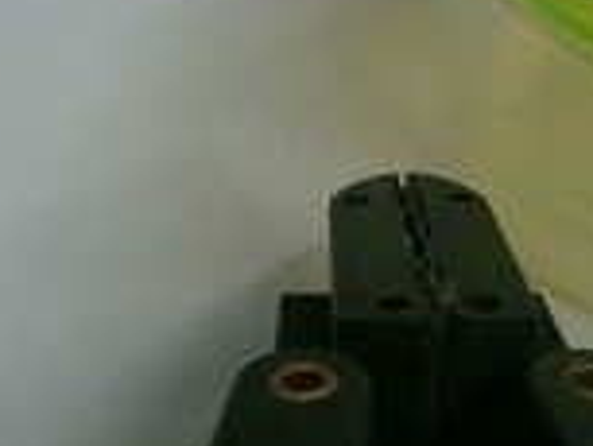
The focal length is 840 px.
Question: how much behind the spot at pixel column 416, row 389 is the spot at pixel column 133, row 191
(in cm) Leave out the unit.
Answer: 6.0

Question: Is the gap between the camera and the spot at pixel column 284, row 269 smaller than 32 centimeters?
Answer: Yep.

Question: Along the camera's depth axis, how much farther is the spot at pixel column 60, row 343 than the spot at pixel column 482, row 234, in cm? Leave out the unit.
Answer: 3.2

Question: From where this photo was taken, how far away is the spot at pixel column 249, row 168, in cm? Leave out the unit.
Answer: 14.2

